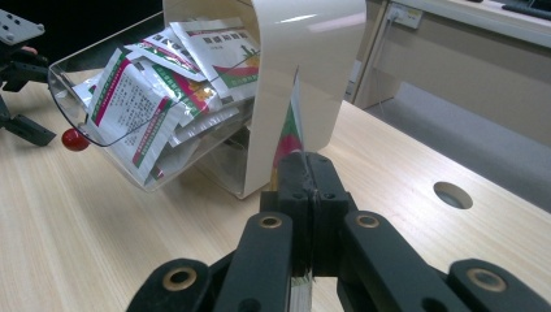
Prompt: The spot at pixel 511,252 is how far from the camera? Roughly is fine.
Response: around 31 cm

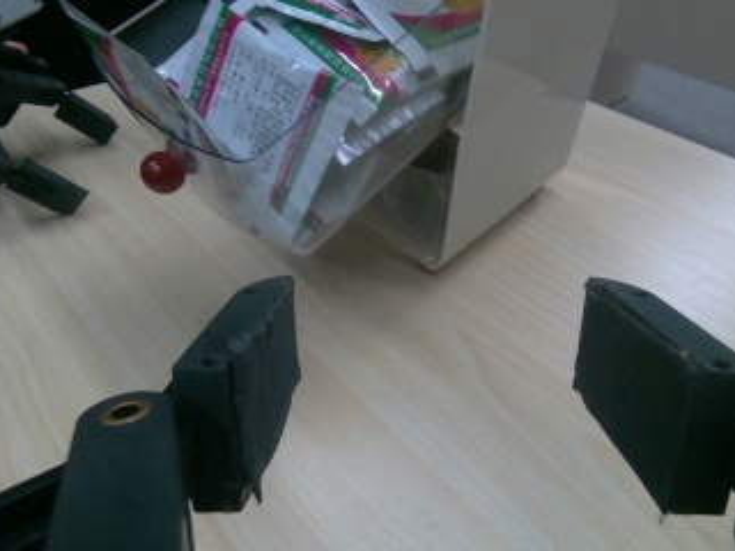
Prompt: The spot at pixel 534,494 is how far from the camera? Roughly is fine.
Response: around 21 cm

